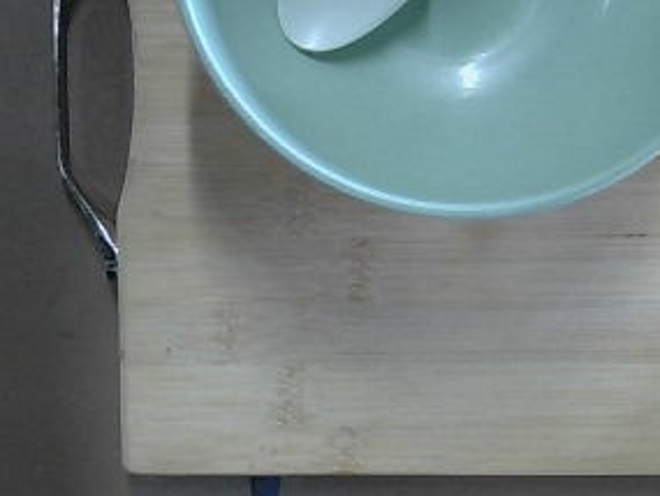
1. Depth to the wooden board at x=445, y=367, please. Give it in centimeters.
32.7 cm
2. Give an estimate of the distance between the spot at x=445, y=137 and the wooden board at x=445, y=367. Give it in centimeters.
7.8 cm
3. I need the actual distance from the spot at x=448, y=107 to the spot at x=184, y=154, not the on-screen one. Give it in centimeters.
7.9 cm
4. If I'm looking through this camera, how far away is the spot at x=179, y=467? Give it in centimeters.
32.3 cm
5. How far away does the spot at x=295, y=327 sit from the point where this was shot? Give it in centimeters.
32.2 cm
